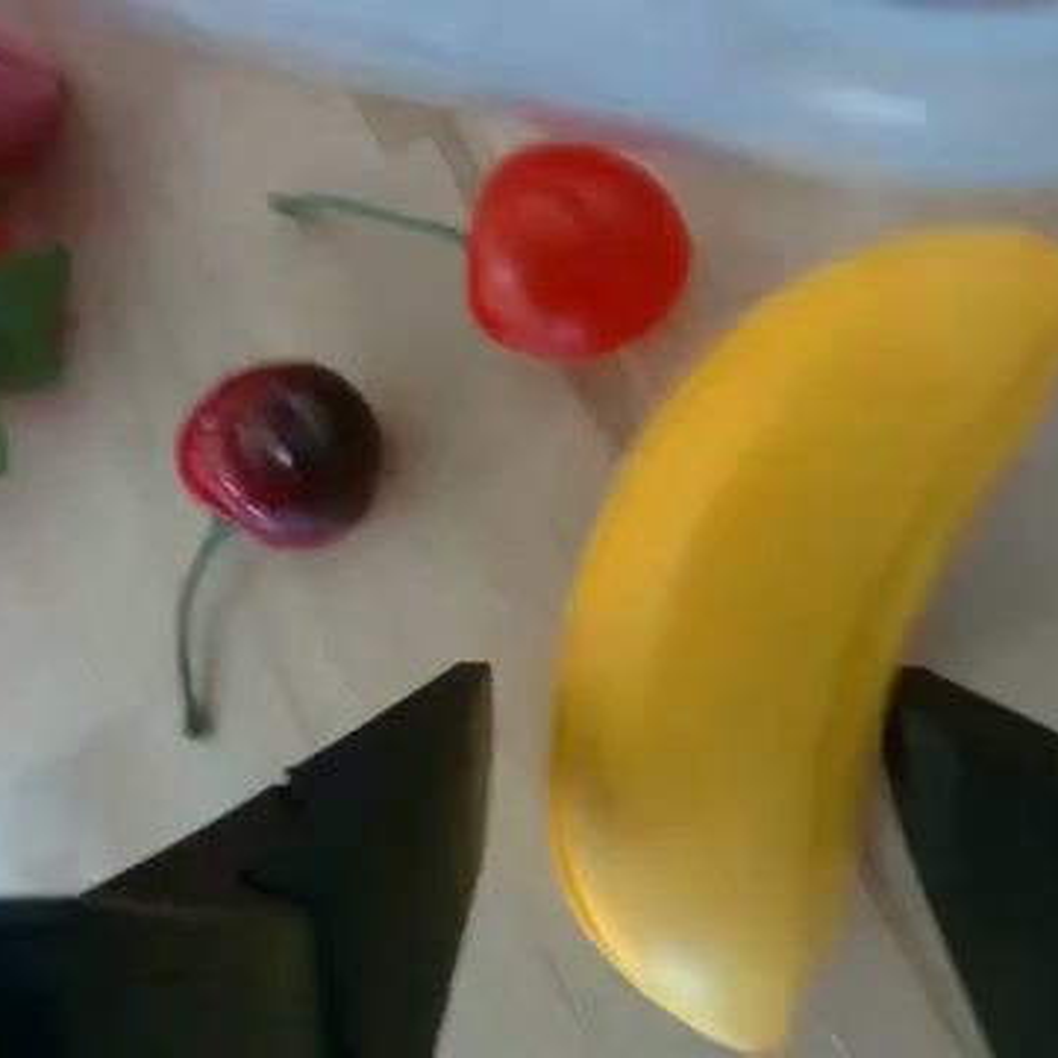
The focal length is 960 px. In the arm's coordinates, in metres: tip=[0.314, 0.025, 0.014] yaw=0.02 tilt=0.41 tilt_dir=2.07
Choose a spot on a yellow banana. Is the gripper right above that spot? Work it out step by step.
Yellow banana: at (789, 601)
Spot straight below the gripper: (693, 702)
Error right in the image ~ 0.011 m
Error up in the image ~ 0.013 m
Image right, in the arm's axes = (cos(yaw), sin(yaw)) = (cos(0.02), sin(0.02)) = (1.000, 0.020)
Image up, in the arm's axes = (-sin(yaw), cos(yaw)) = (-0.020, 1.000)
Move = error right * image right + error up * image up = 0.011 * (1.000, 0.020) + 0.013 * (-0.020, 1.000) = (0.011, 0.013) m
Goal = tip + move = (0.314, 0.025) + (0.011, 0.013) = (0.325, 0.038) m
Distance to move = sqrt(0.011**2 + 0.013**2) = 0.017 m
Lined up (within 0.02 m)? 0.017 < 0.02, so yes
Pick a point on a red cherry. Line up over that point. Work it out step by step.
Red cherry: at (577, 248)
Spot straight below the gripper: (693, 702)
Error right in the image ~ -0.010 m
Error up in the image ~ 0.049 m
Image right, in the arm's axes = (cos(yaw), sin(yaw)) = (cos(0.02), sin(0.02)) = (1.000, 0.020)
Image up, in the arm's axes = (-sin(yaw), cos(yaw)) = (-0.020, 1.000)
Move = error right * image right + error up * image up = -0.010 * (1.000, 0.020) + 0.049 * (-0.020, 1.000) = (-0.011, 0.049) m
Goal = tip + move = (0.314, 0.025) + (-0.011, 0.049) = (0.303, 0.074) m
Distance to move = sqrt((-0.011)**2 + 0.049**2) = 0.050 m
Lined up already (within 0.02 m)? 0.050 >= 0.02, so no
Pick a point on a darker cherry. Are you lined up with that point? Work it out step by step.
Darker cherry: at (280, 451)
Spot straight below the gripper: (693, 702)
Error right in the image ~ -0.045 m
Error up in the image ~ 0.029 m
Image right, in the arm's axes = (cos(yaw), sin(yaw)) = (cos(0.02), sin(0.02)) = (1.000, 0.020)
Image up, in the arm's axes = (-sin(yaw), cos(yaw)) = (-0.020, 1.000)
Move = error right * image right + error up * image up = -0.045 * (1.000, 0.020) + 0.029 * (-0.020, 1.000) = (-0.046, 0.028) m
Goal = tip + move = (0.314, 0.025) + (-0.046, 0.028) = (0.268, 0.053) m
Distance to move = sqrt((-0.046)**2 + 0.028**2) = 0.054 m
Lined up (within 0.02 m)? 0.054 >= 0.02, so no
